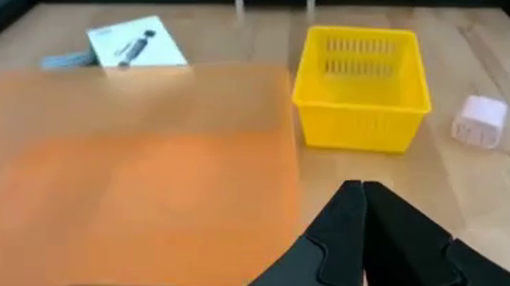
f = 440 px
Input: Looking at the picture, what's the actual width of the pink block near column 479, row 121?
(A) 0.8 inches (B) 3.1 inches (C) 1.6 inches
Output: (C) 1.6 inches
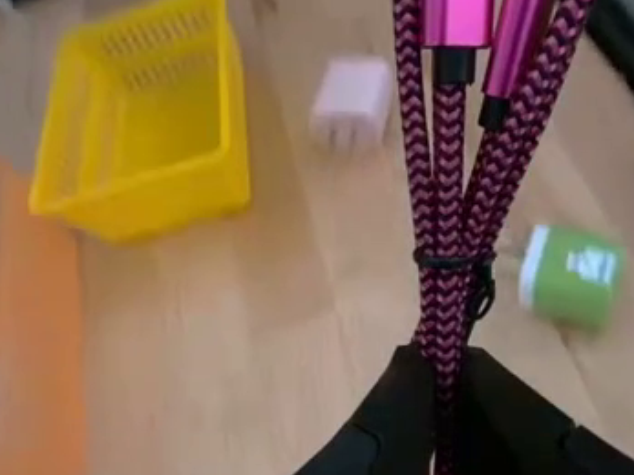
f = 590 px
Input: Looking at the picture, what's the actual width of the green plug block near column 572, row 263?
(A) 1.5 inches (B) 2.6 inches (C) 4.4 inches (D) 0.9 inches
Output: (A) 1.5 inches
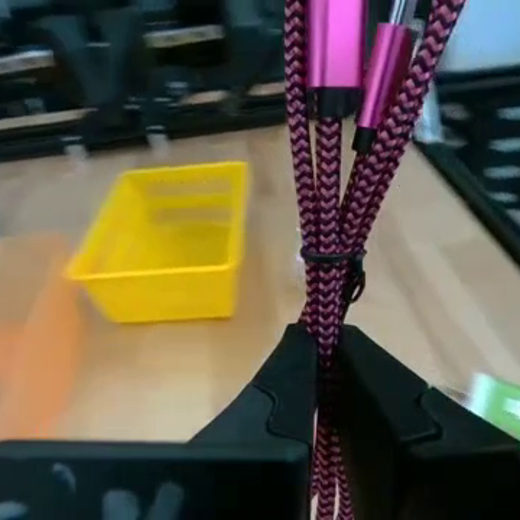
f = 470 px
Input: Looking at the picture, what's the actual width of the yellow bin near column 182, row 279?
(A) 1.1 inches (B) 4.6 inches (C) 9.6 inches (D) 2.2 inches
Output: (B) 4.6 inches
